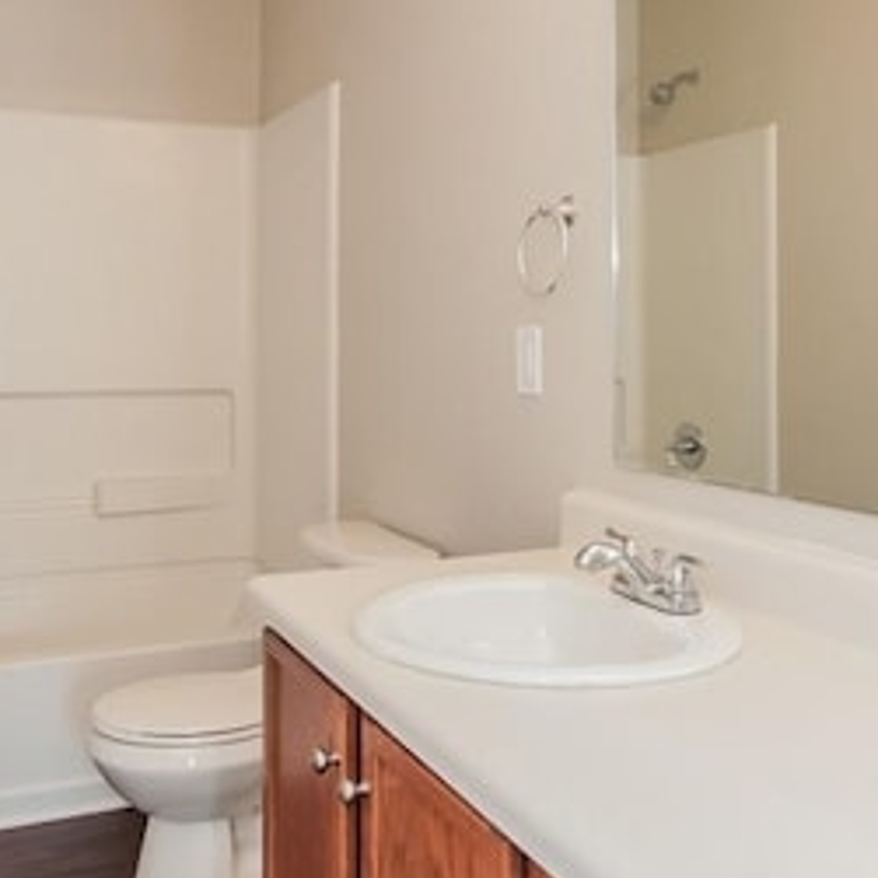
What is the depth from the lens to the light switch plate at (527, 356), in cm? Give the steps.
Edges: (529, 324), (528, 396)
Real size across the line of sight ≈ 13.0 cm
Size in the image = √((529 − 528)² + (396 − 324)²) = 72 px
Focal length ≈ 1000 px
Distance from the camera = focal length × real size ÷ size in the image = 1000 × 13.0 ÷ 72 = 180.6 cm
